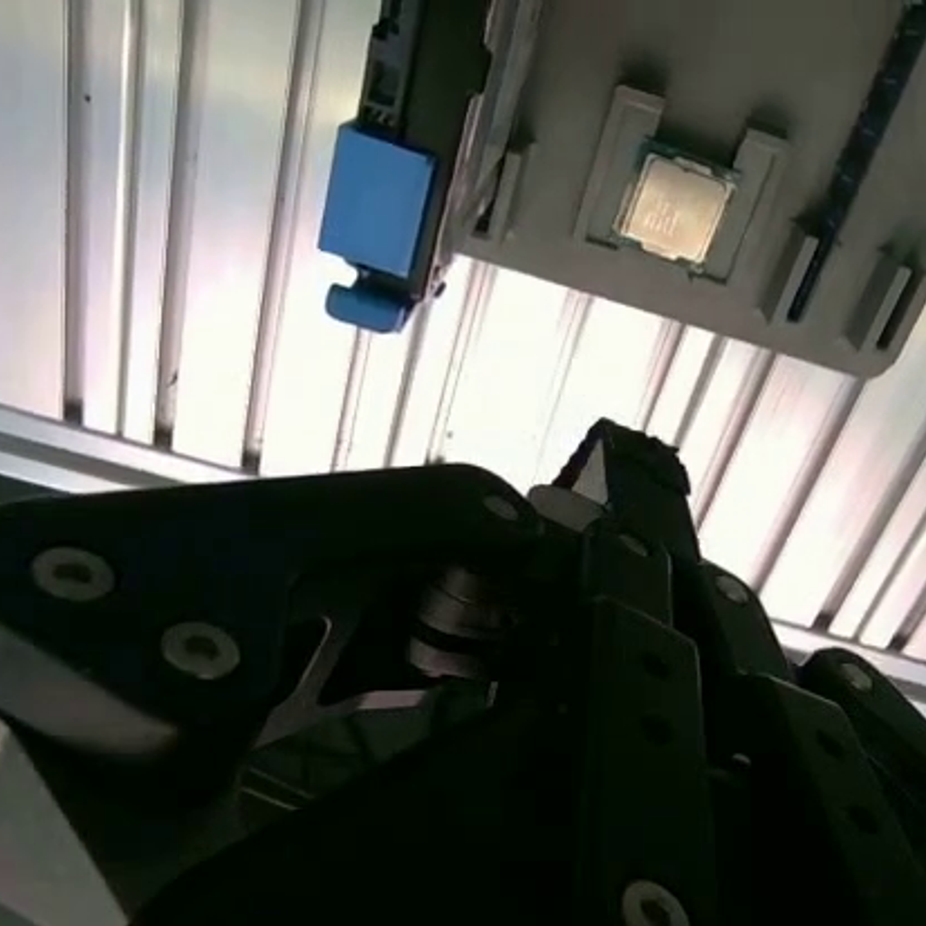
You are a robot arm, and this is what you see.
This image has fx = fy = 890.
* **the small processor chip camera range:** 12 in.
